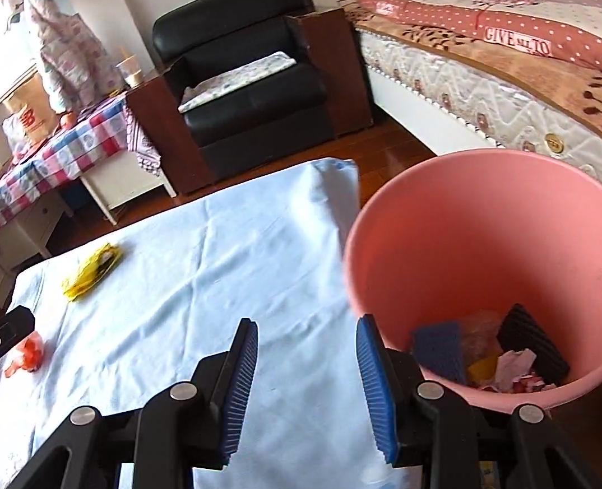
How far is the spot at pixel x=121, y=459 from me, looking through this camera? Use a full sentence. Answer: The spot at pixel x=121, y=459 is at a depth of 0.06 m.
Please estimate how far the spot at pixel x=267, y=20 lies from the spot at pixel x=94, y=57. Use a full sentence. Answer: Taking depth into account, the spot at pixel x=267, y=20 and the spot at pixel x=94, y=57 are 0.93 m apart.
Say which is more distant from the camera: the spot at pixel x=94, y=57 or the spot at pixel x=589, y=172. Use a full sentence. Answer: As for the spot at pixel x=94, y=57 and the spot at pixel x=589, y=172, the farther away is the spot at pixel x=94, y=57.
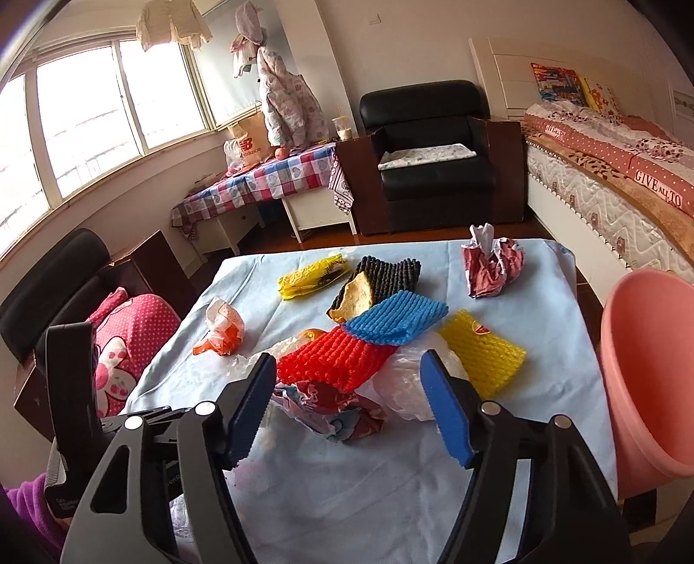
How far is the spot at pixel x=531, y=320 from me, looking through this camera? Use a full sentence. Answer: The spot at pixel x=531, y=320 is at a depth of 0.21 m.
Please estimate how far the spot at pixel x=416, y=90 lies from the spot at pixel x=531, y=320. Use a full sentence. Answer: Taking depth into account, the spot at pixel x=416, y=90 and the spot at pixel x=531, y=320 are 1.72 m apart.
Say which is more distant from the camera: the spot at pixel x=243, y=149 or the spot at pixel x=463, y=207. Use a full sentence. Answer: As for the spot at pixel x=243, y=149 and the spot at pixel x=463, y=207, the farther away is the spot at pixel x=243, y=149.
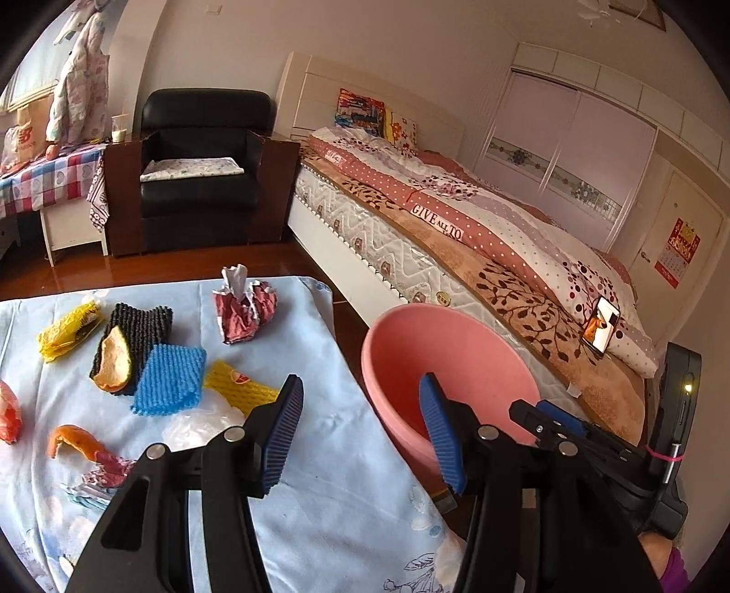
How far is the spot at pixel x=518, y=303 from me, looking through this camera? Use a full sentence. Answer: The spot at pixel x=518, y=303 is at a depth of 0.54 m.
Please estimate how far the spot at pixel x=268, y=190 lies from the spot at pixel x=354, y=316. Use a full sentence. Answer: Taking depth into account, the spot at pixel x=268, y=190 and the spot at pixel x=354, y=316 are 0.71 m apart.
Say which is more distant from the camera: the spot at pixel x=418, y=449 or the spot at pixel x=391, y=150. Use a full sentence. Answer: As for the spot at pixel x=418, y=449 and the spot at pixel x=391, y=150, the farther away is the spot at pixel x=391, y=150.
